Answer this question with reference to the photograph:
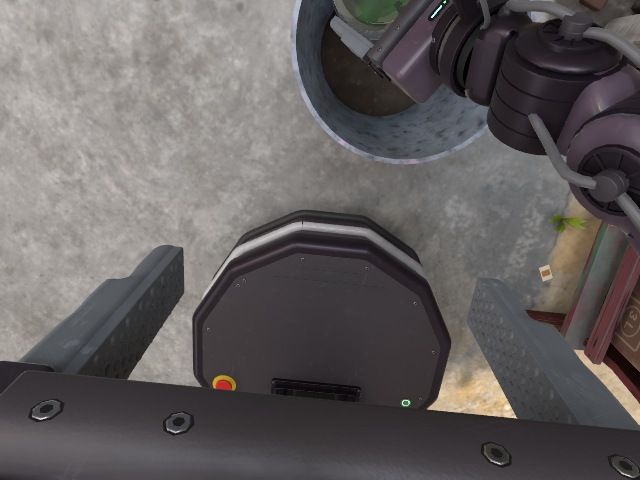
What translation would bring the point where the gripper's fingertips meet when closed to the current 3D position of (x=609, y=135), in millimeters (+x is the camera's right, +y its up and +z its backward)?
(144, 71, -52)

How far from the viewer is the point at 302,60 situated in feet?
1.92

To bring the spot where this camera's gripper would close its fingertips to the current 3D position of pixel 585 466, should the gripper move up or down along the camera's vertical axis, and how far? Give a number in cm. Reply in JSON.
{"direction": "down", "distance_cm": 1.8}

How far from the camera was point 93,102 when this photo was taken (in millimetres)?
912

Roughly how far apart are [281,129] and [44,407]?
898 millimetres

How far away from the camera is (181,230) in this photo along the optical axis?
40.14 inches

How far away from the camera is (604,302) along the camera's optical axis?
887mm

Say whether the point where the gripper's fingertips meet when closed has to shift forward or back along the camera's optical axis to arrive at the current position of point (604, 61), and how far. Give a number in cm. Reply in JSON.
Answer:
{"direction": "forward", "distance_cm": 7.2}

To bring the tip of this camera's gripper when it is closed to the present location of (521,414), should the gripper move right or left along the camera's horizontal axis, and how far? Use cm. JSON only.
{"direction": "right", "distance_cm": 5.3}

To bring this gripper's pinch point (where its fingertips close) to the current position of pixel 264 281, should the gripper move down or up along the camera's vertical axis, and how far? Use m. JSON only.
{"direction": "down", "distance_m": 0.059}

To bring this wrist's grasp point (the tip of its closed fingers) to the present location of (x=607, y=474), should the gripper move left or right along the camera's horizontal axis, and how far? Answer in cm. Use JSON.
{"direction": "right", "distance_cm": 4.1}

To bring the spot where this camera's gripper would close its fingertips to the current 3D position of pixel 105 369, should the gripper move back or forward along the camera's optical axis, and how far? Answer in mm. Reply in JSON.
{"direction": "back", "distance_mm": 57}

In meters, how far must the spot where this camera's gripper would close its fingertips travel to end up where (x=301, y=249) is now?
0.58

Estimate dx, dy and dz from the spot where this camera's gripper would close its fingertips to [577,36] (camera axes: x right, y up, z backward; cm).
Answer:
(14.3, 13.3, -7.7)

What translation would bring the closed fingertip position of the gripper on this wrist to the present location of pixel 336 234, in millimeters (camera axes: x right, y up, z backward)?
(29, 28, -656)

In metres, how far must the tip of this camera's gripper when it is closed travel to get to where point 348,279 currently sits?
0.61

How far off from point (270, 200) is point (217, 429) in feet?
3.06

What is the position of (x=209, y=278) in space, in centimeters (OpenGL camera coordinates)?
(-27.9, -9.7, -106.7)

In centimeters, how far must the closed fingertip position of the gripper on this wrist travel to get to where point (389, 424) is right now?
9.4

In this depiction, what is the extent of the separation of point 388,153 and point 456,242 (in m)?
0.48
